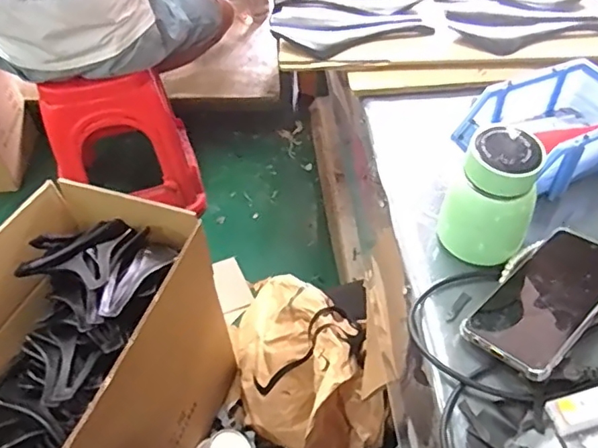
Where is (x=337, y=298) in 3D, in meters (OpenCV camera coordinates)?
(0.092, 0.179, 1.293)

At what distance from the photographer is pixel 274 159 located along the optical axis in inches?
80.36

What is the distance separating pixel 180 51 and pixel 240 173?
468 millimetres

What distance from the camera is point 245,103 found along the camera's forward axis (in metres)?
2.024

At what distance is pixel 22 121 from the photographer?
193.0 cm

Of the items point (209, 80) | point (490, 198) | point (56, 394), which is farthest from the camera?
point (209, 80)

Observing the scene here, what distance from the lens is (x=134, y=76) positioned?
143.0 centimetres

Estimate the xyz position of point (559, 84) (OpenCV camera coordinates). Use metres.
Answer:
(0.310, -0.166, 0.636)

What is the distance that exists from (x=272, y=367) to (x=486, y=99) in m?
0.761

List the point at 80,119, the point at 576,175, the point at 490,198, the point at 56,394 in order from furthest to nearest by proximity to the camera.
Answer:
1. the point at 80,119
2. the point at 56,394
3. the point at 576,175
4. the point at 490,198

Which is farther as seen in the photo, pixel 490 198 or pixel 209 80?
pixel 209 80

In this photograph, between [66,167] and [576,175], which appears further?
[66,167]

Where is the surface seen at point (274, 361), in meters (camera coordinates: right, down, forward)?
(-0.051, 0.295, 1.153)

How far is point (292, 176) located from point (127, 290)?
1103mm

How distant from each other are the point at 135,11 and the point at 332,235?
749mm

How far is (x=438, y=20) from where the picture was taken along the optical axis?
79.3 centimetres

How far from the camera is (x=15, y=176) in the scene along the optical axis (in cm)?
192.3

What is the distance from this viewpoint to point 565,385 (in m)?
0.425

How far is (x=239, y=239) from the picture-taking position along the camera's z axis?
1.701m

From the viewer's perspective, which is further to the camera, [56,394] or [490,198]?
[56,394]

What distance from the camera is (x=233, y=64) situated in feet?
6.928

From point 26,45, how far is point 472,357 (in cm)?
127.4

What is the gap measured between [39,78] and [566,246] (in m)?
1.319
